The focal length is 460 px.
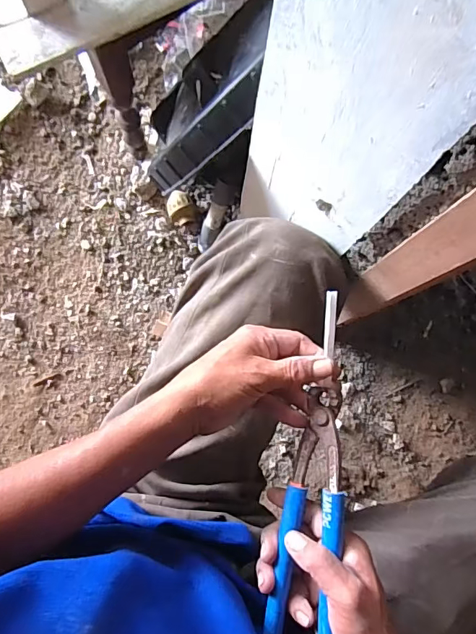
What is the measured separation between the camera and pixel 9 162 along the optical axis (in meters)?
0.873

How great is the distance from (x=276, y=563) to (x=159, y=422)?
162mm

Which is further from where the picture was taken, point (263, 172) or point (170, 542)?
point (263, 172)

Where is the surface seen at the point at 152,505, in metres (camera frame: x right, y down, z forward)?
(-0.089, 0.197, 0.455)

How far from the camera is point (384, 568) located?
482 millimetres

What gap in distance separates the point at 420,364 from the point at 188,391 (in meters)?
0.636

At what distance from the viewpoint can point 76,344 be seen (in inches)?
31.92

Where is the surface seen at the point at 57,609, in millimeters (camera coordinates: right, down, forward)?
(-106, 172, 252)

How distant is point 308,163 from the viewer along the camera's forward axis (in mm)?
445

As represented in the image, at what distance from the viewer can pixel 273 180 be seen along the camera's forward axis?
0.529 meters

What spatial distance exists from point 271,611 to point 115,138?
813mm

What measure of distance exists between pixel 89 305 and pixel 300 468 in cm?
55.3

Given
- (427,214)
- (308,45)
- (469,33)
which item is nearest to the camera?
(469,33)

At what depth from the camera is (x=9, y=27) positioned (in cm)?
52.3

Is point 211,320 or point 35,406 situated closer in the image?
point 211,320

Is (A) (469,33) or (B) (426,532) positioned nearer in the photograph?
(A) (469,33)

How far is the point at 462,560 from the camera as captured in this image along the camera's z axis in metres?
0.482

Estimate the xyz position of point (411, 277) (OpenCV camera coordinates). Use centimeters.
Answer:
(16.3, -3.4, 44.7)

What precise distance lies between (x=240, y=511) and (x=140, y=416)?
0.204 meters

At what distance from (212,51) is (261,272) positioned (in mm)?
268

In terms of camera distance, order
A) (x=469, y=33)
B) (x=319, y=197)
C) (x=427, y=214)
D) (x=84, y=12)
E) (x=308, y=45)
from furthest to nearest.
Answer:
(x=84, y=12), (x=319, y=197), (x=427, y=214), (x=308, y=45), (x=469, y=33)

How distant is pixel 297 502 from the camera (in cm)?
39.1

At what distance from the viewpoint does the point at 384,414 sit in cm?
86.0
